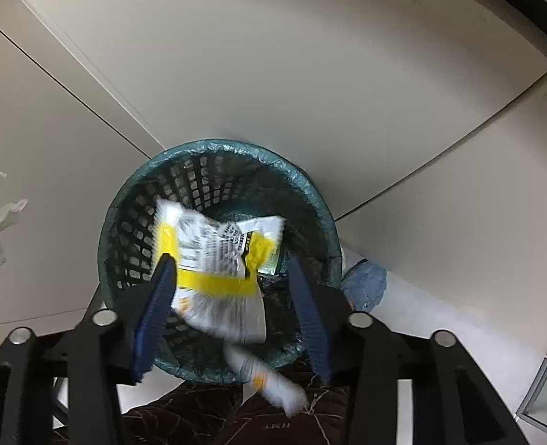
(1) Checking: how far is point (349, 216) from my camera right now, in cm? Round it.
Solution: 42 cm.
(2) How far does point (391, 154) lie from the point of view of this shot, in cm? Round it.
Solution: 19 cm.
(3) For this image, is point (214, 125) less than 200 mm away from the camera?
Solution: No.
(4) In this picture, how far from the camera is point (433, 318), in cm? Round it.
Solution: 76 cm.
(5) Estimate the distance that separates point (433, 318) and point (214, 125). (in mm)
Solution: 801 mm.
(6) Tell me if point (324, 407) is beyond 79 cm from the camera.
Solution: No.
